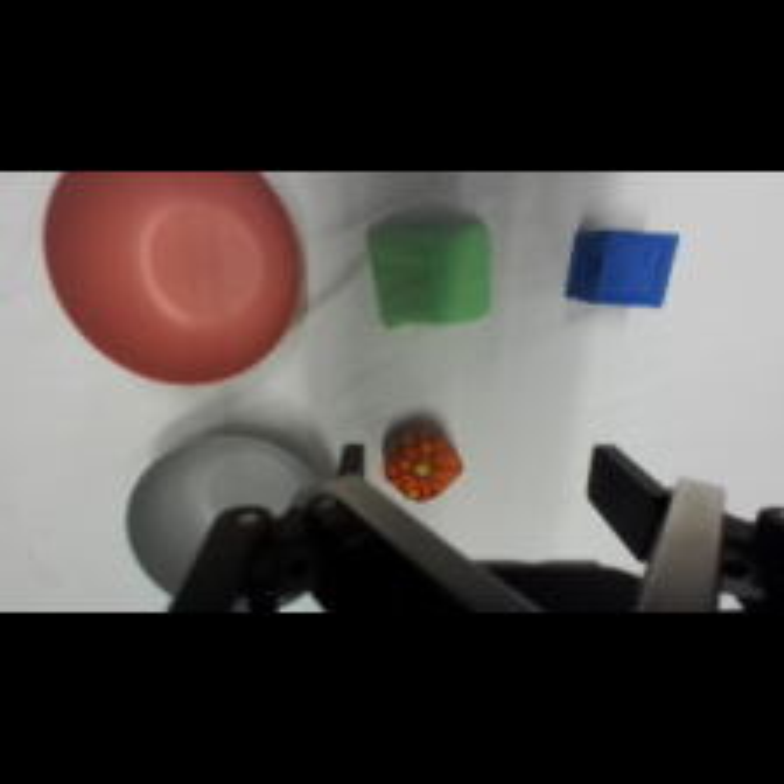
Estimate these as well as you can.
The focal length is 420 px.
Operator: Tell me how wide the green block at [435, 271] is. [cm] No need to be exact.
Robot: roughly 9 cm
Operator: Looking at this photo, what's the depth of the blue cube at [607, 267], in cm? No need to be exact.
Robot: roughly 32 cm
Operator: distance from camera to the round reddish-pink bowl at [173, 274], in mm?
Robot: roughly 348 mm
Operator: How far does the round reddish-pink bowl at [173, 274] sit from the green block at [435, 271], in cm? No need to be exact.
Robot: roughly 21 cm
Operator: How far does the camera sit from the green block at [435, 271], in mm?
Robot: roughly 323 mm
